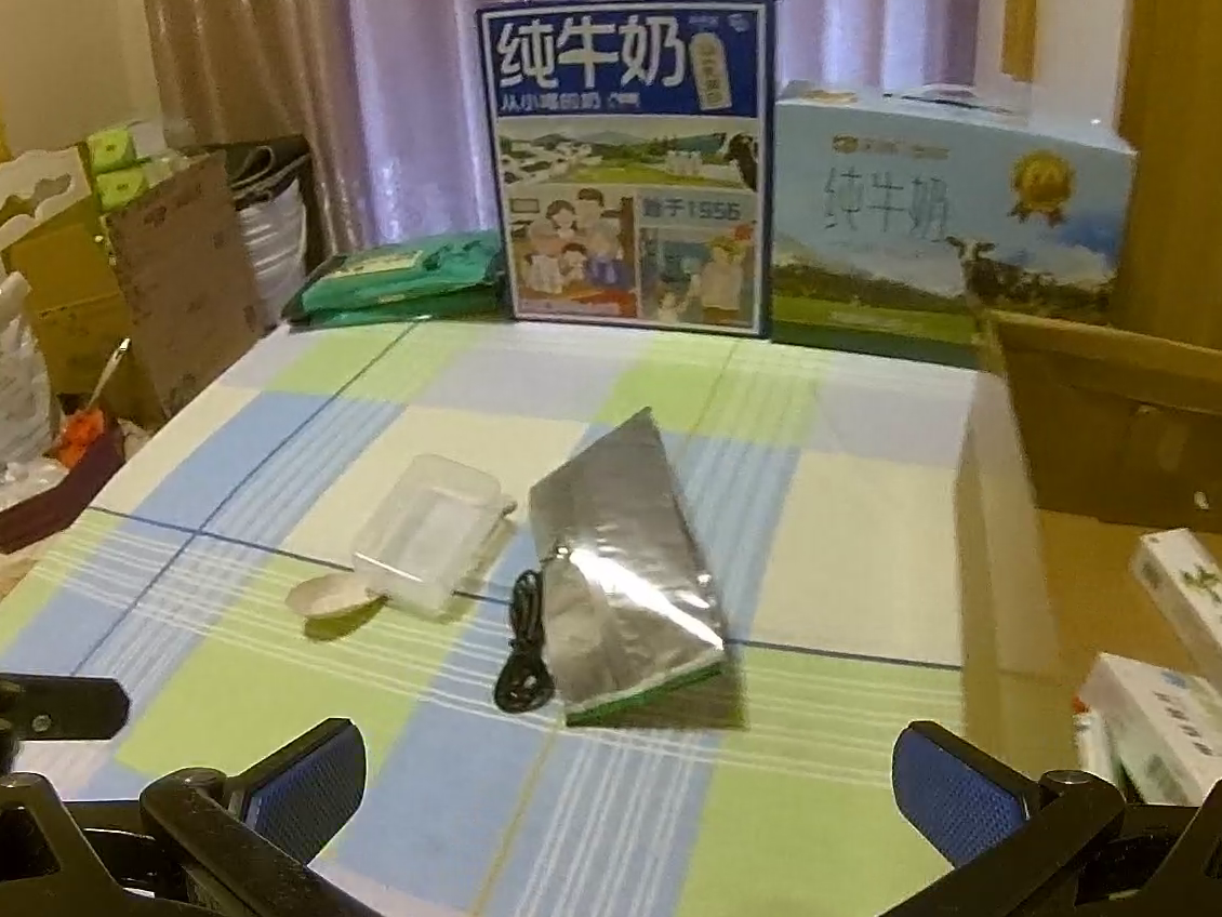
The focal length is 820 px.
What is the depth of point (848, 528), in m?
0.471
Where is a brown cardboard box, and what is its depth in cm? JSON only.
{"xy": [1103, 436], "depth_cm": 42.2}
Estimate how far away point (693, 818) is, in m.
0.331
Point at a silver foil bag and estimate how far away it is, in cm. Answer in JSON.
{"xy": [628, 587], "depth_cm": 38.0}
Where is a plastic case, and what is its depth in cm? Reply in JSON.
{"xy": [429, 529], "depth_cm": 47.1}
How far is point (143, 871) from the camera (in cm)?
7.4
